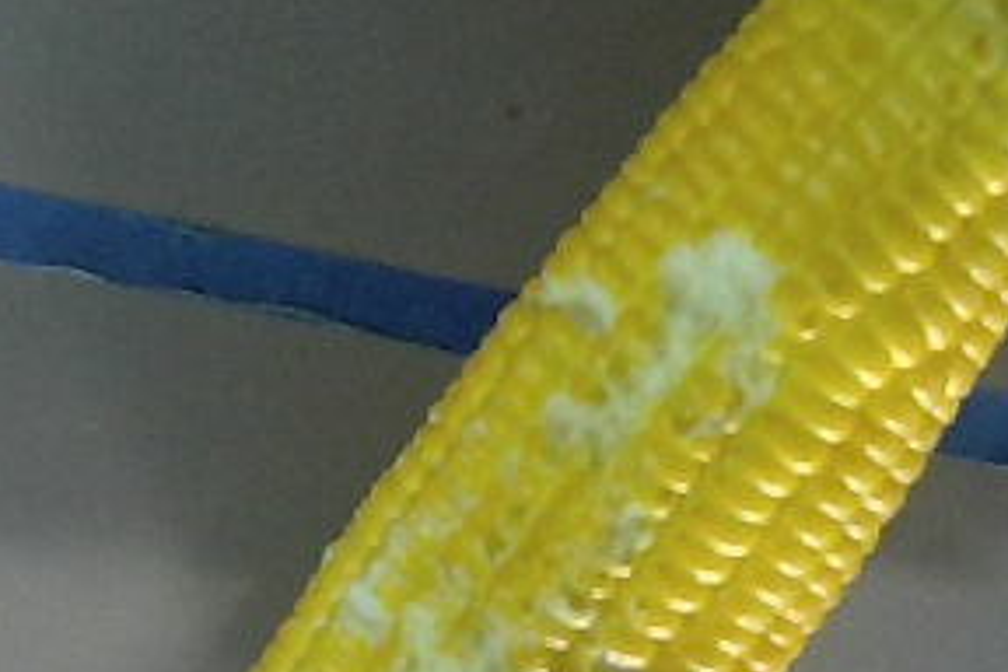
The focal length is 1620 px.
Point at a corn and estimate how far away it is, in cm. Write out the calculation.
Position in the image: (547, 624)
Endpoints: (537, 281), (880, 530)
Span in the image = √((880 - 537)² + (530 - 281)²) = 424 px
Real span ≈ 4.6 cm
Depth = focal length × real span / span in the image = 1620 × 4.6 / 424 = 17.6 cm
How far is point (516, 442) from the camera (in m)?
0.173
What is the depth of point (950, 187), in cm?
16.2
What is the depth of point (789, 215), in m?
0.164
